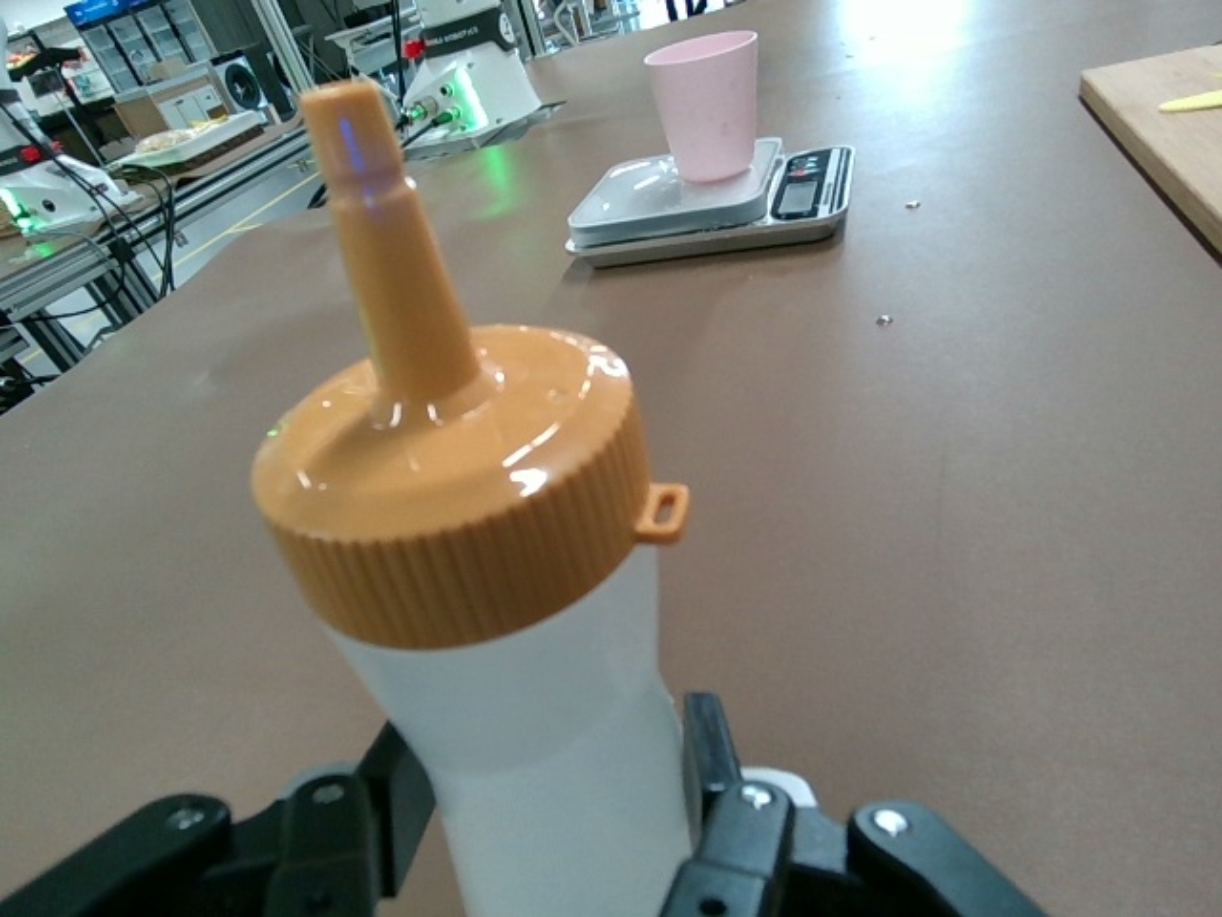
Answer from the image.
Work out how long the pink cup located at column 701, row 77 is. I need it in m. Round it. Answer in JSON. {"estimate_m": 0.10}
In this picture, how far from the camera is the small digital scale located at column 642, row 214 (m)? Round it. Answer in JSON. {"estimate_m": 0.52}
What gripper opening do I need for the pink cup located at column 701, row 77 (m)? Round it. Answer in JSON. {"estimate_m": 0.06}
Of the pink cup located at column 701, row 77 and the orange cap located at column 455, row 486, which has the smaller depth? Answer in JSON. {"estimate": "orange cap"}
